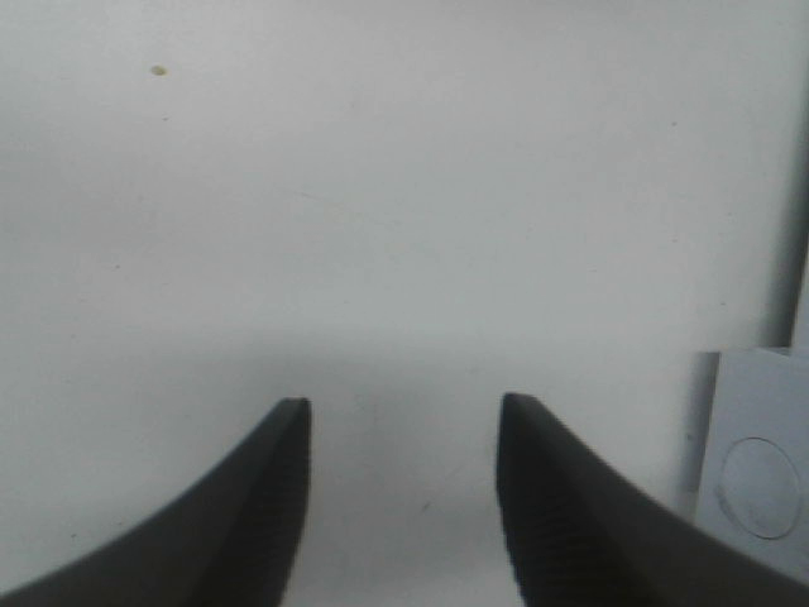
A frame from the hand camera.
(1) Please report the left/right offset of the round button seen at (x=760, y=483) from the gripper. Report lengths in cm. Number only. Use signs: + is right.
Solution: +13.2
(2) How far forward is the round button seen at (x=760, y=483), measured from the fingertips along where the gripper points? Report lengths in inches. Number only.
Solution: 3.4
